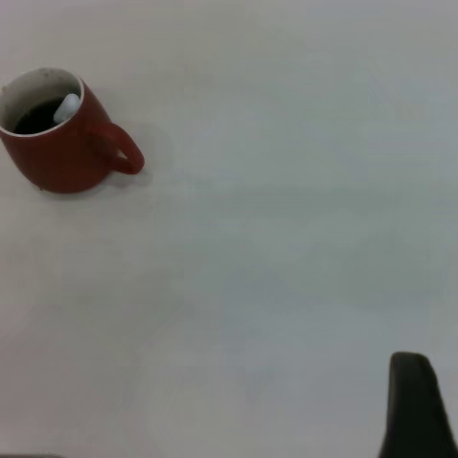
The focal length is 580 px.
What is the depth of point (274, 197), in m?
0.547
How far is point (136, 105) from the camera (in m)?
0.598
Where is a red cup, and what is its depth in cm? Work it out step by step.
Pixel: (67, 158)
Edges: (21, 171), (100, 104)
Apparent span = √((100 − 21)² + (171 − 104)²) = 104 px
Actual span ≈ 9.4 cm
Distance = focal length × actual span ÷ apparent span = 580 × 9.4 ÷ 104 = 52.4 cm
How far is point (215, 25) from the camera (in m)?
0.653
